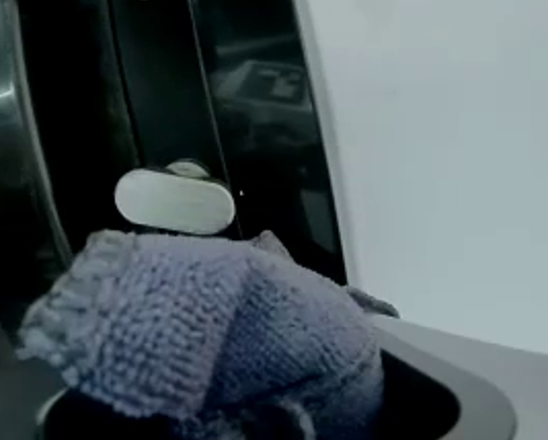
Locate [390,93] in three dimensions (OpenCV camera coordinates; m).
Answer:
(0.049, -0.051, 0.117)

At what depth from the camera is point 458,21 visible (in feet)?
0.366

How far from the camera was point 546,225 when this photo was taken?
15.1cm

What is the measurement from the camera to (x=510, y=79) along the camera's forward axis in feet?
0.403

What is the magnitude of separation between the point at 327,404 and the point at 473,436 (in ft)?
0.103

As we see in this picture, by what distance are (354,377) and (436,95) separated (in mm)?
116

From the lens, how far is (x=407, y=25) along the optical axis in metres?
0.109

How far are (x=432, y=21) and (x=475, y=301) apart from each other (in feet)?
0.475

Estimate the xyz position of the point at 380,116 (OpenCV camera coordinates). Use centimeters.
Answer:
(4.4, -4.2, 11.9)

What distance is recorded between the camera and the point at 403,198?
0.427 ft

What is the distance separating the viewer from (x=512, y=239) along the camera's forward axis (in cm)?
14.8

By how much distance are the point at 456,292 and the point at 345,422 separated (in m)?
0.113

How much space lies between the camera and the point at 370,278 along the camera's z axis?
0.455ft

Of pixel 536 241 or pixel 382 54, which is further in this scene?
pixel 536 241

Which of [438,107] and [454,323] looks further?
[454,323]

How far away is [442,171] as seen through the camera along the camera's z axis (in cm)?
13.0

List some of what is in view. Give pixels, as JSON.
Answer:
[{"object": "cloth", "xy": [206, 342]}]
